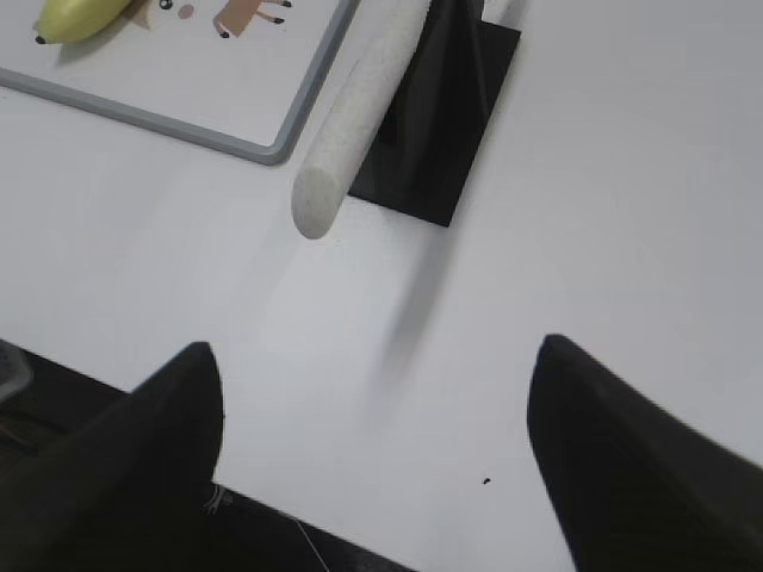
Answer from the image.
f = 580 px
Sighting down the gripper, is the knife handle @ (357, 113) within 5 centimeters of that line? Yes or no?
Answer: Yes
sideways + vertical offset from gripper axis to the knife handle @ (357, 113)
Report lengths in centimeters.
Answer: left 0.5; up 3.4
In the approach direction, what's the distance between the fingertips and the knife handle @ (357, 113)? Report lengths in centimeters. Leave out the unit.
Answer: 12.4
